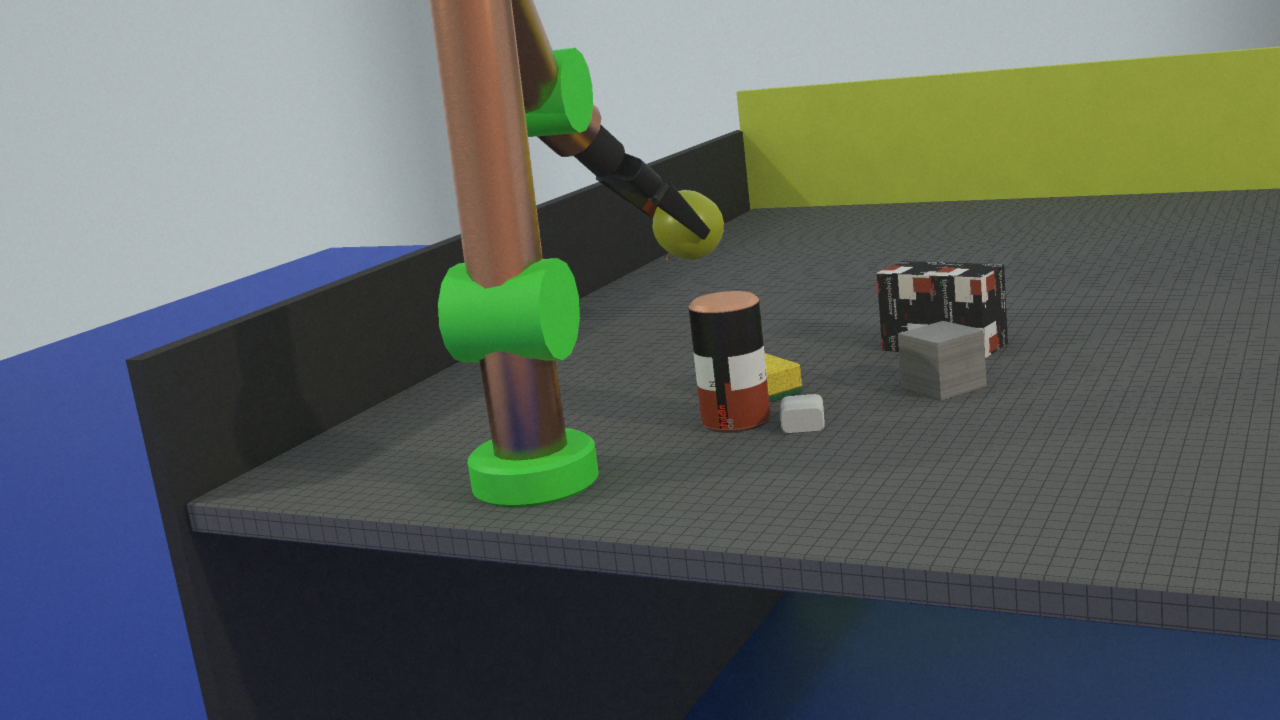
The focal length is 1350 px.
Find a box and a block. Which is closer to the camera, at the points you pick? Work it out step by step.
Box: pixel (942, 299), depth ≈ 140.4 cm
Block: pixel (942, 360), depth ≈ 127.1 cm
Compare the depths: 127.1 < 140.4
Answer: block
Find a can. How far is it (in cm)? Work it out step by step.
Pixel: (729, 361)
Opposite edges: (722, 292), (736, 431)
Apparent size = √((736 - 722)² + (431 - 292)²) = 140 px
Physical size ≈ 12.9 cm
Distance from the camera = focal length × physical size / apparent size = 1350 × 12.9 / 140 = 124.4 cm
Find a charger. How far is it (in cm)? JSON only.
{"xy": [802, 414], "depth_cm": 123.3}
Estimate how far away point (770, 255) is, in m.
2.033
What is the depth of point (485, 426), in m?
1.374
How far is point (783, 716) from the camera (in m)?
2.210
